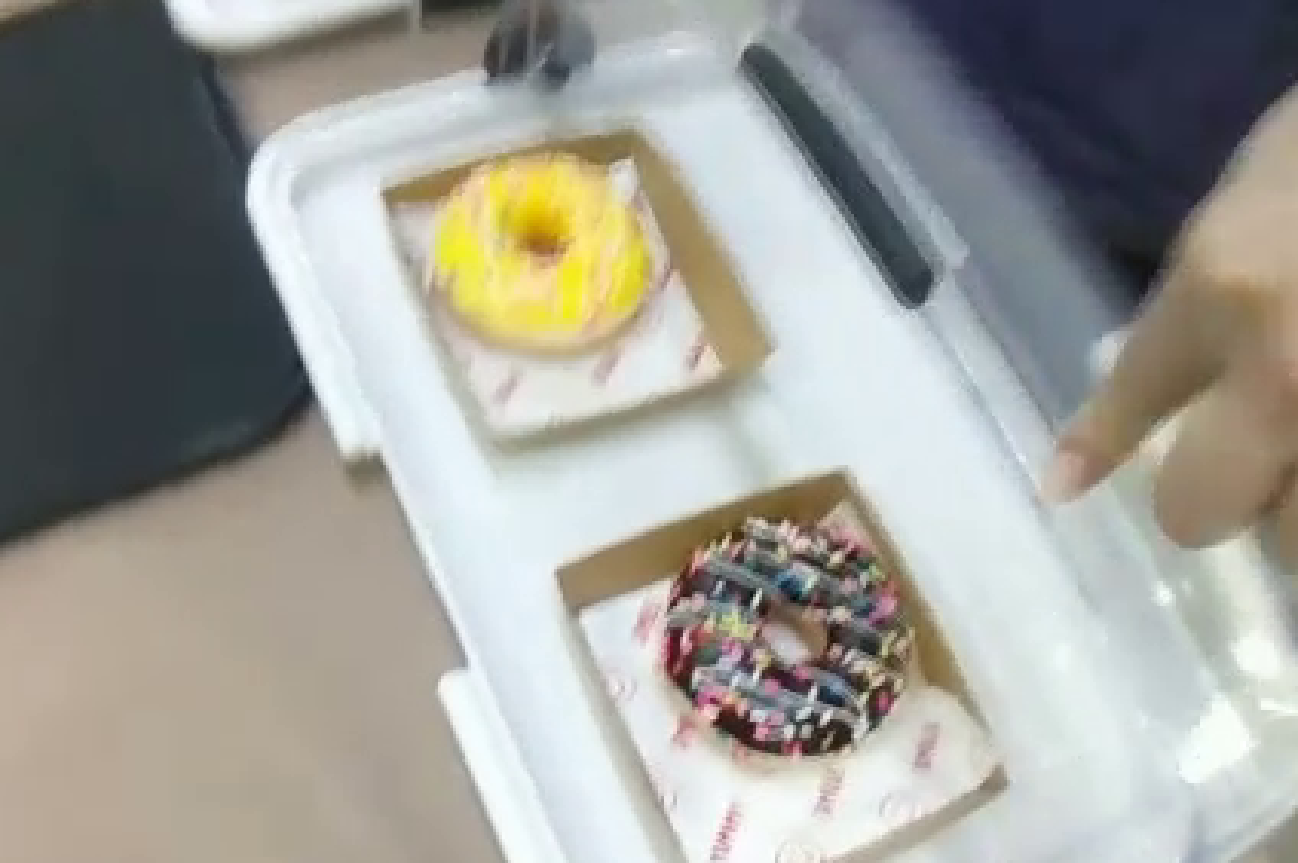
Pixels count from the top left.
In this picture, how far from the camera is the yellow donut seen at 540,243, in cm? 46.0cm
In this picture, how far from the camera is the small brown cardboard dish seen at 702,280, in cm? 47.3cm
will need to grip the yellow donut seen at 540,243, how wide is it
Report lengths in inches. 3.6in
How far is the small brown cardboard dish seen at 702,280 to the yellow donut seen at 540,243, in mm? 73mm
